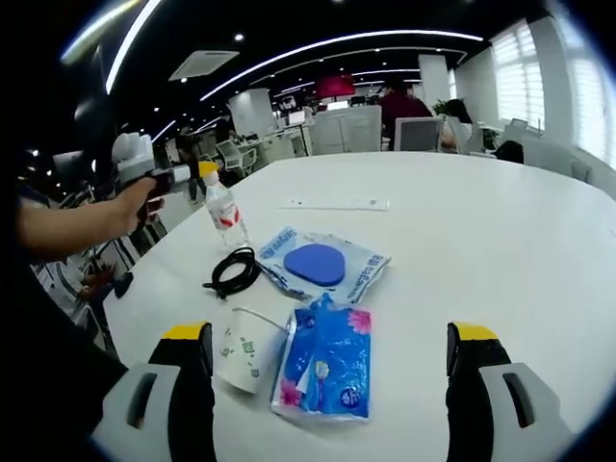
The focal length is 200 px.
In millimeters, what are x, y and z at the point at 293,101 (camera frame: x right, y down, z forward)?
(-534, -2309, 2939)

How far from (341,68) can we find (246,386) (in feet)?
20.691

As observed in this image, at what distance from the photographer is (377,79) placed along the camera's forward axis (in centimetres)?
442.5

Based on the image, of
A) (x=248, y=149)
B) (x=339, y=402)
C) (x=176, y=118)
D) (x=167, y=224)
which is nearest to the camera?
(x=339, y=402)

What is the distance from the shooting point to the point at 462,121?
1299mm

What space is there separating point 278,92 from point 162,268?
20.706 ft

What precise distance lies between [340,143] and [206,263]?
0.970 meters

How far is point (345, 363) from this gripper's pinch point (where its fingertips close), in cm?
8.7

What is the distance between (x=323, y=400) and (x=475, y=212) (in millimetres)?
471

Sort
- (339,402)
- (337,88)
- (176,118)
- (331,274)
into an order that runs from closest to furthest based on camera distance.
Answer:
(339,402) < (331,274) < (337,88) < (176,118)

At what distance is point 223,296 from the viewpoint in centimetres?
30.3

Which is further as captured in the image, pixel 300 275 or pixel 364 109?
pixel 364 109

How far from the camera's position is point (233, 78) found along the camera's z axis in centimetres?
328.9

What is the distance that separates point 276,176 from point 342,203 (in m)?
0.482

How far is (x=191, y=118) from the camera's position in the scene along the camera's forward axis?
431.6 cm

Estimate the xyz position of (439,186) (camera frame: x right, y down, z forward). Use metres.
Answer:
(0.338, -0.141, 0.512)

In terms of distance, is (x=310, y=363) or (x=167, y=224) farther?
(x=167, y=224)

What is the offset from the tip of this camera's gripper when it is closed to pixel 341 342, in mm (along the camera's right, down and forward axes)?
(7, 57, 62)

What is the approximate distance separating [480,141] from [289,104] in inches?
119.71

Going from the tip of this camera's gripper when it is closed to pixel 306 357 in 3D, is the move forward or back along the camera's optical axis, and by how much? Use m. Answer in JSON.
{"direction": "forward", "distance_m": 0.051}

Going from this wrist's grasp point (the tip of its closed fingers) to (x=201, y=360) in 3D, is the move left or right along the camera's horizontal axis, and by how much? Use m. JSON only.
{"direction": "left", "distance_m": 0.064}

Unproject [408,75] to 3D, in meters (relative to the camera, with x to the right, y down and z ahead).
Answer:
(2.288, -4.298, 3.851)

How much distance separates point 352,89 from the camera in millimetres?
2580

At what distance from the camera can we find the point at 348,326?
206mm

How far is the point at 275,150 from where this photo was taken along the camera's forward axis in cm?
337.8

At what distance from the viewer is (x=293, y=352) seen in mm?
200

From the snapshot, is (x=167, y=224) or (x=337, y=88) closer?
(x=167, y=224)
